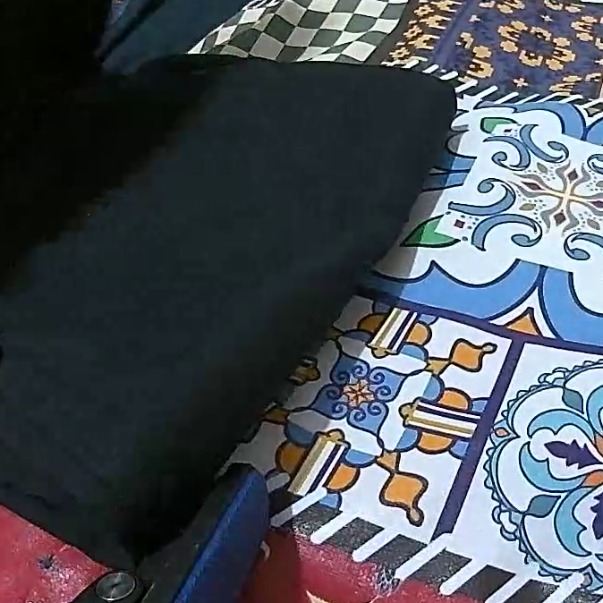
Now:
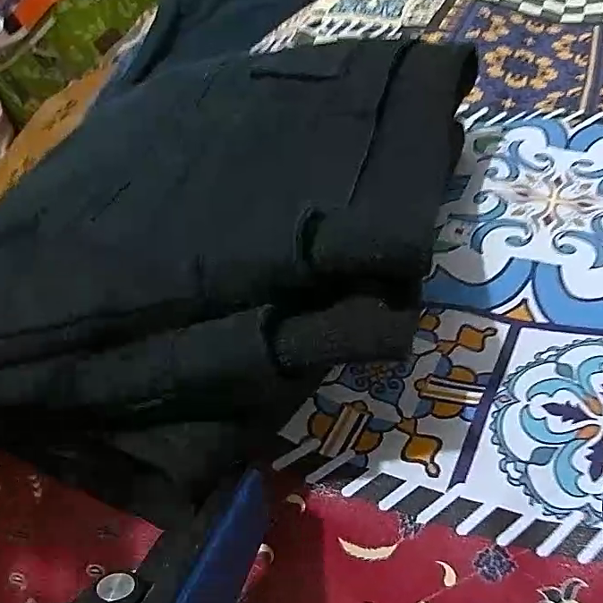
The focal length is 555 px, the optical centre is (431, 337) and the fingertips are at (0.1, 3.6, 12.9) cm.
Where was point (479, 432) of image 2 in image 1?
[470, 472]
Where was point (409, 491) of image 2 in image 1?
[387, 541]
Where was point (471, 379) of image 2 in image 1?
[464, 406]
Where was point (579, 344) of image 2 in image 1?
[590, 367]
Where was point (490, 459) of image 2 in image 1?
[482, 506]
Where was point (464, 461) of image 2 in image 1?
[452, 507]
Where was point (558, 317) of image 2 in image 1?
[567, 333]
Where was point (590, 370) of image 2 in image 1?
[602, 403]
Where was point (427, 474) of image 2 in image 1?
[408, 521]
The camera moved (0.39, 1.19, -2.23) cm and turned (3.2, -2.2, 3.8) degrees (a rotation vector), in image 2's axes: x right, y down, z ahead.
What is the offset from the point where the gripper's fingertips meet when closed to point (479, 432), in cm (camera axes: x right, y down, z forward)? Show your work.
Same point in image 1: (470, 472)
Lens distortion: small
With the camera's turn undone = (470, 472) rotated by (-3.2, 2.2, -3.8) degrees = (502, 502)
Disparity in y = 502 - 432 = 70 px
Pixels from centre = 502 - 337 = 165 px
Depth = (focal length · move down - pixels from centre · move ahead) / disparity = (555 · 1.19 - 165 · (-2.23)) / 70 = (660.45 - (-367.95)) / 70 = 1028.4 / 70 = 14.7 cm
Right of the camera = (x - centre x) · depth / focal length = (479 - 431) · 14.7 / 555 = 1.3 cm
Down from the camera = (y - centre y) · depth / focal length = (432 - 337) · 14.7 / 555 = 2.5 cm
Offset = (right, down, depth) - fingertips = (1.3, 2.5, 14.7) - (0.1, 3.6, 12.9) = (1.2, -1.1, 1.8) cm
Between the fingers? no
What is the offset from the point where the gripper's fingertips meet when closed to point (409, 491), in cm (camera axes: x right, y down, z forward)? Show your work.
Same point in image 1: (387, 541)
Lens distortion: small
With the camera's turn undone = (387, 541) rotated by (-3.2, 2.2, -3.8) degrees = (423, 578)
Disparity in y = 578 - 491 = 87 px
Pixels from centre = 578 - 337 = 241 px
Depth = (focal length · move down - pixels from centre · move ahead) / disparity = (555 · 1.19 - 241 · (-2.23)) / 87 = (660.45 - (-537.43)) / 87 = 1197.88 / 87 = 13.8 cm
Right of the camera = (x - centre x) · depth / focal length = (409 - 431) · 13.8 / 555 = -0.5 cm
Down from the camera = (y - centre y) · depth / focal length = (491 - 337) · 13.8 / 555 = 3.8 cm
Offset = (right, down, depth) - fingertips = (-0.5, 3.8, 13.8) - (0.1, 3.6, 12.9) = (-0.6, 0.2, 0.9) cm
Between the fingers? maybe
